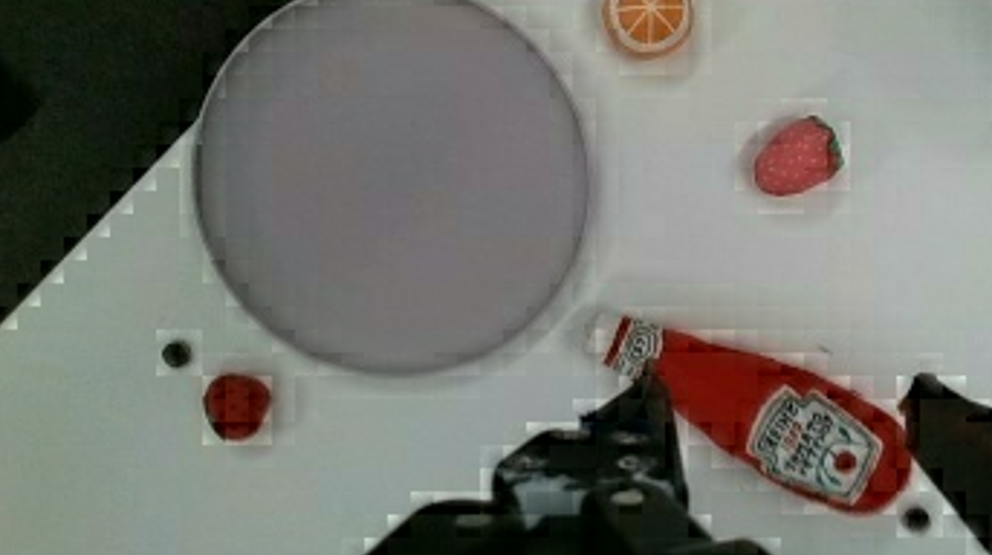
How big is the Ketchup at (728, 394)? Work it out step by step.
True size ≈ 21.1 cm
Edges: (593, 326), (903, 482)
Size in pixels = √((903 − 593)² + (482 − 326)²) = 347 px
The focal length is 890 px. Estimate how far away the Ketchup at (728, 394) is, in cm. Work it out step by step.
Distance from the camera = focal length × true size / size in pixels = 890 × 21.1 / 347 = 54.1 cm
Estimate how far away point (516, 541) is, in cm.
10.8
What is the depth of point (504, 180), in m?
0.571
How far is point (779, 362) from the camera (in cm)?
55.5
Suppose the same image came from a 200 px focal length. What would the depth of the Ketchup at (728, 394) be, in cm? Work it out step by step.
Distance from the camera = focal length × true size / size in pixels = 200 × 21.1 / 347 = 12.2 cm
